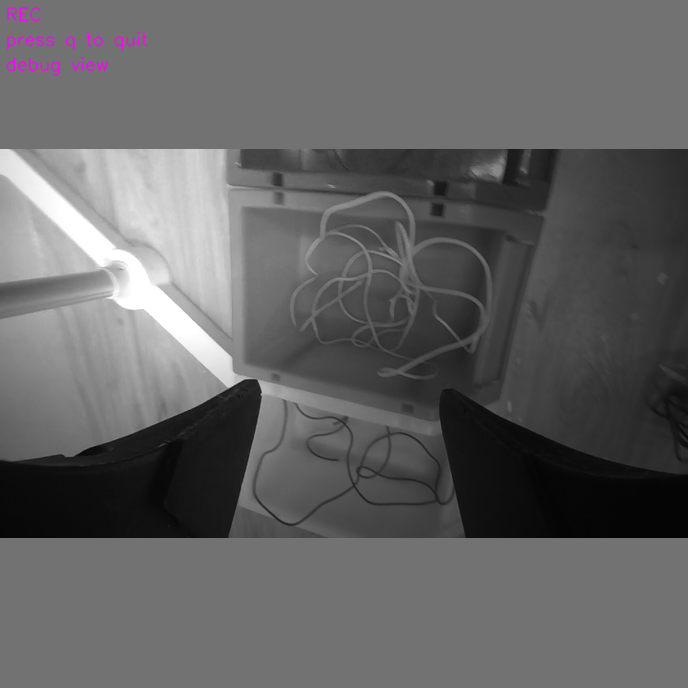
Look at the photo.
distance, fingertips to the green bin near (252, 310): 0.116 m
